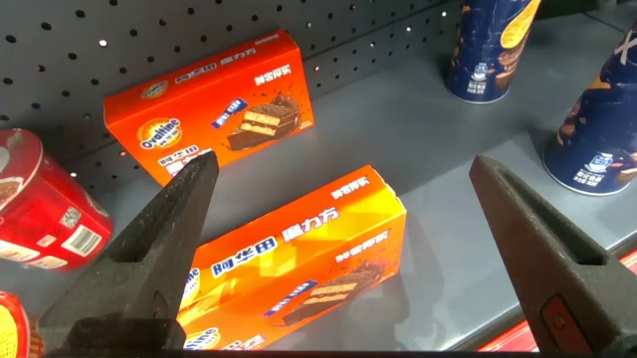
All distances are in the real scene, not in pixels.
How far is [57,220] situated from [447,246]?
314 millimetres

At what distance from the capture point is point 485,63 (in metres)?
0.324

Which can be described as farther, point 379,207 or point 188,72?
point 188,72

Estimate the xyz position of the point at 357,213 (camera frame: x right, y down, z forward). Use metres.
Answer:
(0.022, 0.016, 0.184)

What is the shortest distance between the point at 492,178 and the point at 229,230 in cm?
24.7

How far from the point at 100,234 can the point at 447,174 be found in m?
0.330

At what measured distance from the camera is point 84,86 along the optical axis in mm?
274

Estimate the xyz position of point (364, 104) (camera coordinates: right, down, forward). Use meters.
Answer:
(0.054, -0.091, 0.377)

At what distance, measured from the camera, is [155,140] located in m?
0.295

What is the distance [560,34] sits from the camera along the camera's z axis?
1.327 feet

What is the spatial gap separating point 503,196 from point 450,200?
200mm

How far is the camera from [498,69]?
0.324 m

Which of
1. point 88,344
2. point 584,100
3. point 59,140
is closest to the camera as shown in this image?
point 88,344

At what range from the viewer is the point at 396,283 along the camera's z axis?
0.258 m

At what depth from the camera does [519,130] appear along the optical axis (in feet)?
1.071

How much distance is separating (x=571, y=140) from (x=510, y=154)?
53 mm

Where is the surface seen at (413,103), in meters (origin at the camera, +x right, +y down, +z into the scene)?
(0.107, -0.090, 0.367)

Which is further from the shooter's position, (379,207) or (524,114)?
(524,114)

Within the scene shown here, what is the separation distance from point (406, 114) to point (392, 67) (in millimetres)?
85

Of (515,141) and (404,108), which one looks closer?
(515,141)

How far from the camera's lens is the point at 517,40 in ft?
0.985

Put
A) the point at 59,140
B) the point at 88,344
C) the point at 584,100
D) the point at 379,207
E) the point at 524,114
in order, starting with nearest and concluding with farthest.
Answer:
the point at 88,344 < the point at 379,207 < the point at 584,100 < the point at 59,140 < the point at 524,114

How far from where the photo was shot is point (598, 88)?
0.764ft
